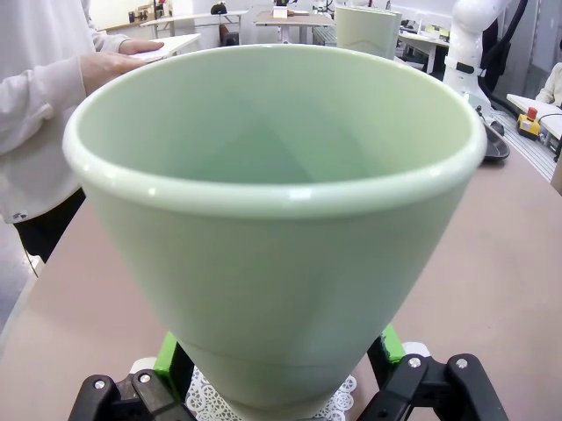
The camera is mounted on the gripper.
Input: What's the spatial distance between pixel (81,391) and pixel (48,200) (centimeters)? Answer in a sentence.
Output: They're about 46.6 cm apart.
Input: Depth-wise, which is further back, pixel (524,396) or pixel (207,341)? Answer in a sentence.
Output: That would be pixel (524,396).
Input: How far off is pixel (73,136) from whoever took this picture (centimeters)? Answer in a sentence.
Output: The camera is 6.0 cm from pixel (73,136).
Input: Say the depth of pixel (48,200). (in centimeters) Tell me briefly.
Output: 41.6 cm.
